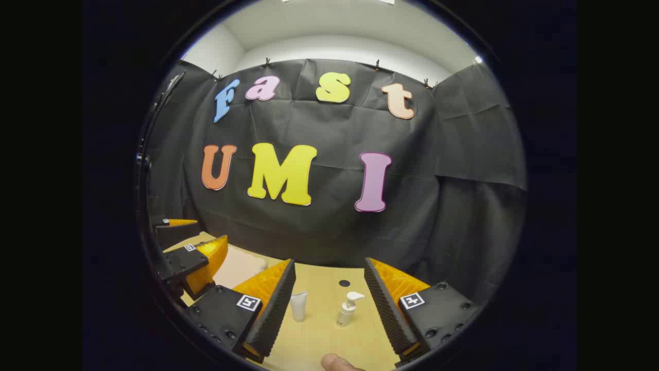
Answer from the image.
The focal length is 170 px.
Measured from the camera, the short white squeeze tube at x=298, y=305 is 37 cm away.
From the viewpoint of this photo, the small white pump bottle at x=347, y=309 is 36 cm away.
The vector from the small white pump bottle at x=347, y=309 to the short white squeeze tube at x=298, y=305 has a length of 15 cm.
Pixel x=413, y=191 lies at a distance from pixel x=357, y=213 of about 34 cm.
The distance from the camera to pixel x=311, y=166 is 80 cm.
The actual distance between pixel x=354, y=148 and pixel x=289, y=99 is close to 52 cm.
